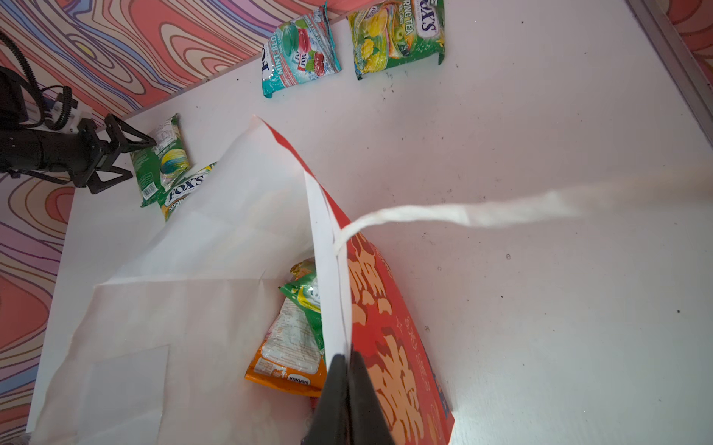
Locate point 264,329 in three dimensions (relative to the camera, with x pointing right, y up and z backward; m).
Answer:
(-0.102, -0.111, -0.276)

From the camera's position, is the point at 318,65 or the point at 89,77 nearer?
the point at 318,65

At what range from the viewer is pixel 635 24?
0.333 m

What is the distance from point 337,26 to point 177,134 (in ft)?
1.251

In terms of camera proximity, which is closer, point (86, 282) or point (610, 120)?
point (610, 120)

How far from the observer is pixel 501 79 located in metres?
0.364

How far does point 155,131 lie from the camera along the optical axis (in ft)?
1.708

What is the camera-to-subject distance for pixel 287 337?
0.256m

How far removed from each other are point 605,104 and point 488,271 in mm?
234

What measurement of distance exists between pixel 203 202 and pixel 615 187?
413mm

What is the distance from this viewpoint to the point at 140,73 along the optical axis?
1.824ft

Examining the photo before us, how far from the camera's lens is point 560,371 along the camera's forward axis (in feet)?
0.894

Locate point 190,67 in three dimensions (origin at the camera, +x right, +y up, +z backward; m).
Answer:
(-0.377, 0.331, -0.558)

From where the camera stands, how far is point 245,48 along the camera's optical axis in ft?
1.768

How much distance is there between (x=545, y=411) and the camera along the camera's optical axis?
0.268 metres

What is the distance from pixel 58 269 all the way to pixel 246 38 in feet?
2.300

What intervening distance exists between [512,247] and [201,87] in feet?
2.182

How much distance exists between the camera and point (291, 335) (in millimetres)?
257

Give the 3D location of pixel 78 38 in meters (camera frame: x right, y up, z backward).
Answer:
(-0.552, 0.345, -0.475)

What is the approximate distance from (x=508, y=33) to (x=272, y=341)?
1.614 feet

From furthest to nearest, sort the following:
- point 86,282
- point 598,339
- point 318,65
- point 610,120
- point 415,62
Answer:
point 86,282
point 318,65
point 415,62
point 610,120
point 598,339

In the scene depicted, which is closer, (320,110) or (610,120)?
(610,120)

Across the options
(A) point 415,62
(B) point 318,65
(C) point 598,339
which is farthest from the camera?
(B) point 318,65
